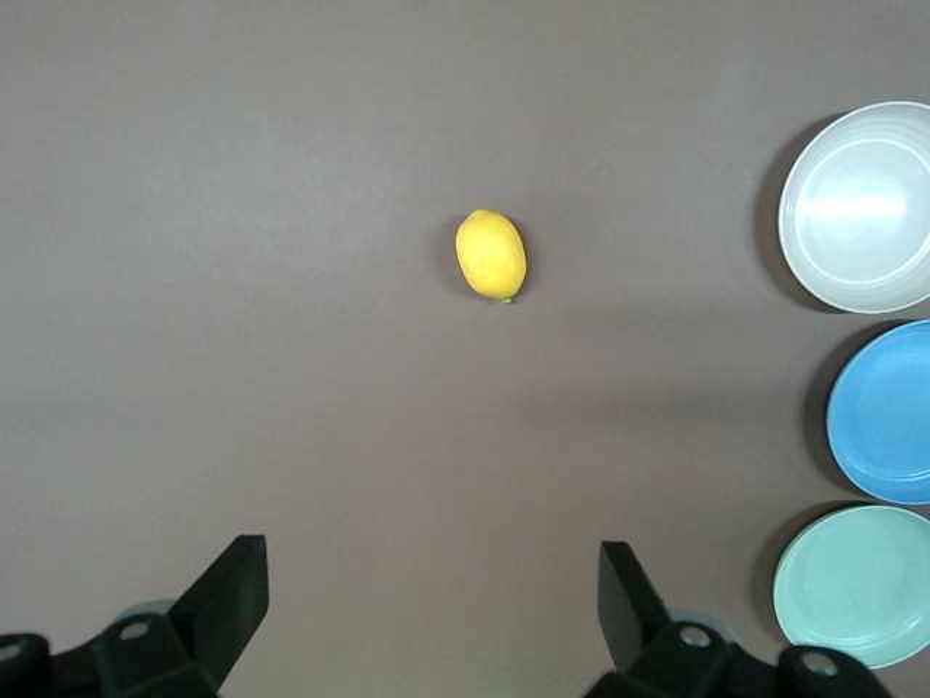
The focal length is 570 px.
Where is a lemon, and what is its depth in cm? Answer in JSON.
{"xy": [488, 246], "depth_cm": 51.2}
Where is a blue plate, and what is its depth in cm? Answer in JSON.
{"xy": [879, 400], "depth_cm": 58.7}
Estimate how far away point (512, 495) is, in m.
0.623
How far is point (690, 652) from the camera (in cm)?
10.1
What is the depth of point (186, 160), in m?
0.564
